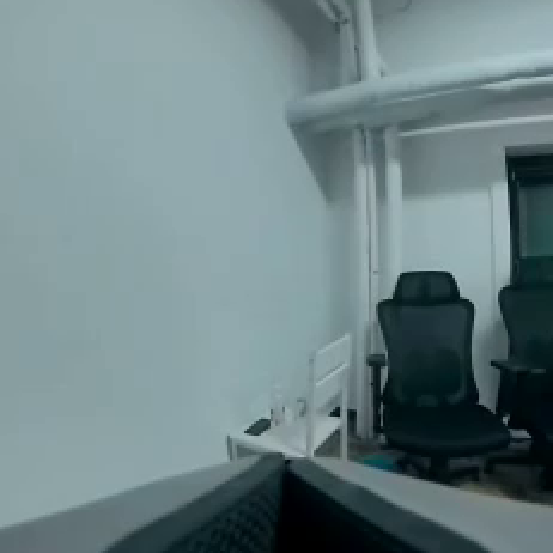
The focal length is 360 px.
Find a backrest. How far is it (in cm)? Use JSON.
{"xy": [427, 324], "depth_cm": 185.9}
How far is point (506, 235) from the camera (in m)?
1.91
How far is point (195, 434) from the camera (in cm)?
137.7
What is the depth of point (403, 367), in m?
1.81
